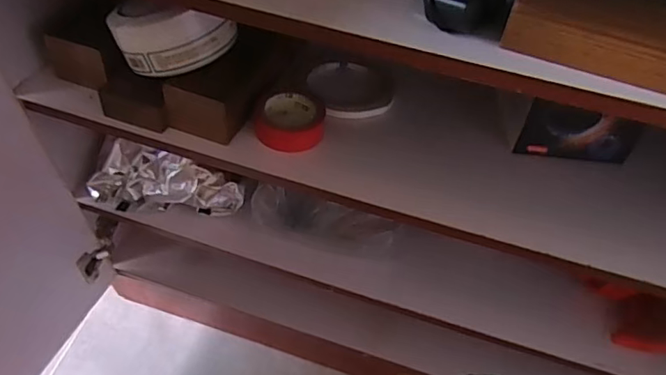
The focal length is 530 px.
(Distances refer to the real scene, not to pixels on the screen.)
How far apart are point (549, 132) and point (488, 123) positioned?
6.5cm

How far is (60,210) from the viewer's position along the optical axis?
0.599m

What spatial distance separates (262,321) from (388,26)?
561mm

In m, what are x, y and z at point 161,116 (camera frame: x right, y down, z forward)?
(-0.153, -0.064, 0.475)

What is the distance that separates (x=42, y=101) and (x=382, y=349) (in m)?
0.486

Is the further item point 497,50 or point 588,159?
point 588,159

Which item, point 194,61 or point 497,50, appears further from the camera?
point 194,61

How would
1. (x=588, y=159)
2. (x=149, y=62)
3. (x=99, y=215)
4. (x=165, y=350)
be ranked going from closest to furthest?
(x=149, y=62)
(x=588, y=159)
(x=99, y=215)
(x=165, y=350)

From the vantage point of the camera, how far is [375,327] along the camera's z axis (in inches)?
26.82

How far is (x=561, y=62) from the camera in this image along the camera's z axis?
12.08 inches

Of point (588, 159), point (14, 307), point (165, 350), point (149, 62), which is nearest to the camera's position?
point (149, 62)

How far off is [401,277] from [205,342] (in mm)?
350

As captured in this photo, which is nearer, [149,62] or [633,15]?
[633,15]

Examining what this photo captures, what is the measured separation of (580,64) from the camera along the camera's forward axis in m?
0.304

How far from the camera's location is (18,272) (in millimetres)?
578

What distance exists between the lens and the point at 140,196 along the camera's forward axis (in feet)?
2.040

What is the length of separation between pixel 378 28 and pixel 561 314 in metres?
0.408

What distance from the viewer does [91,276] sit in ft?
2.265

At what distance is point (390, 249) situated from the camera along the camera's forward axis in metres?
0.585

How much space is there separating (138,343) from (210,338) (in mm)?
109

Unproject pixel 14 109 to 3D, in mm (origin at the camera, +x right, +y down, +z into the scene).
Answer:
(-299, -74, 498)

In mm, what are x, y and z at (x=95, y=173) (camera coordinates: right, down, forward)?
(-278, -17, 620)

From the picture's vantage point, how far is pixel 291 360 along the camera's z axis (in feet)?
2.567
